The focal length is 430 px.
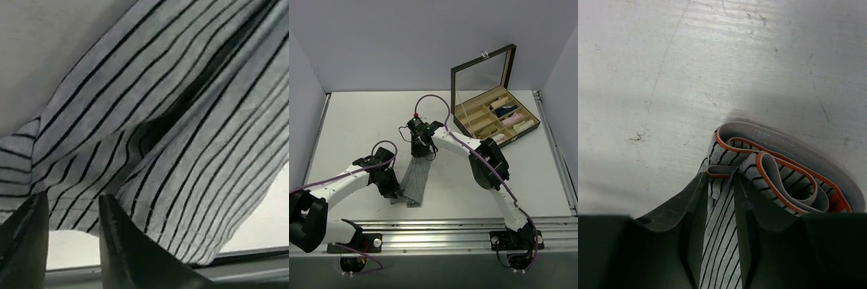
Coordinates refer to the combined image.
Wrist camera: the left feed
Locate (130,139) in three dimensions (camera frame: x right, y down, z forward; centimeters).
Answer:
(-0.6, -0.2, 15.9)

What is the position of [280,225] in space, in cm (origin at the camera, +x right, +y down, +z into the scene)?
(8.9, 5.3, 29.4)

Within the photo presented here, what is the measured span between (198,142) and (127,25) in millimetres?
58

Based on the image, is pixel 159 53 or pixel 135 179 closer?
pixel 159 53

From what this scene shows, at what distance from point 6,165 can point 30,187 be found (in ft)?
0.046

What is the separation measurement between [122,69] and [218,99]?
0.041m

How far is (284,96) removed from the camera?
0.172m

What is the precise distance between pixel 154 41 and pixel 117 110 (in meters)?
0.026

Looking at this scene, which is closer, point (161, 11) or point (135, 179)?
point (161, 11)

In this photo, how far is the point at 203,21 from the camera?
0.456 ft

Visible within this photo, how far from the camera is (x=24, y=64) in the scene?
5.05 inches

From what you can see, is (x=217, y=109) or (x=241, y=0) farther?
(x=217, y=109)

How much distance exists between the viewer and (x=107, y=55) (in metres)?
0.135

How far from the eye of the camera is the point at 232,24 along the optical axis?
146 mm

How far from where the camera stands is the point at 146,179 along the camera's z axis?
171 millimetres

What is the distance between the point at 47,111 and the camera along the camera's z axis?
142 mm

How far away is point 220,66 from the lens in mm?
154

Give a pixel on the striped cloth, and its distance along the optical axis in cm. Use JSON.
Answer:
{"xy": [201, 92], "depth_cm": 15.6}
